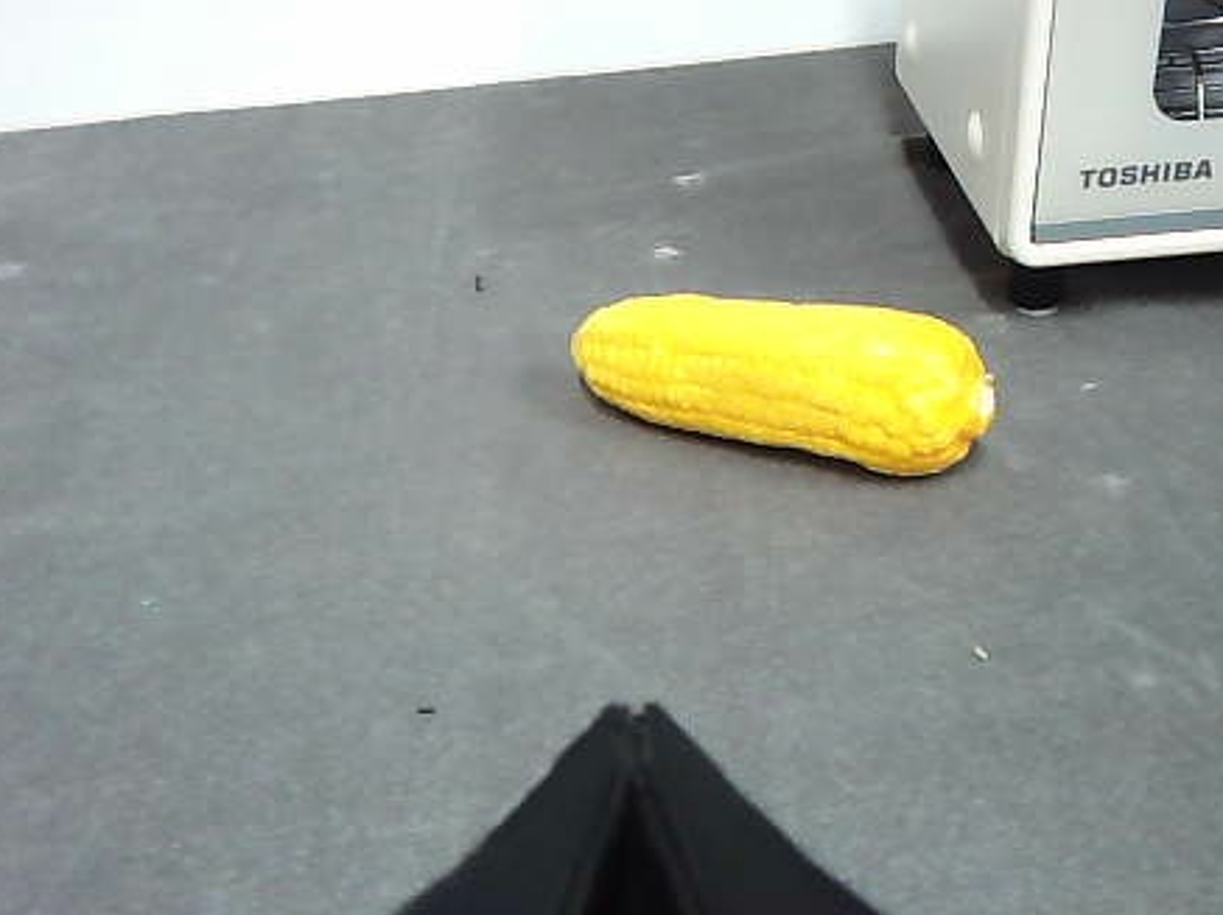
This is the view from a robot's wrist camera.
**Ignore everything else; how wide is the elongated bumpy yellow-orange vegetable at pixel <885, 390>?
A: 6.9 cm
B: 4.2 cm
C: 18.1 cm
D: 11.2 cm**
B

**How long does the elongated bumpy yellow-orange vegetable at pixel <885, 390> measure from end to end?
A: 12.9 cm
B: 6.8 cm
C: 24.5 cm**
A

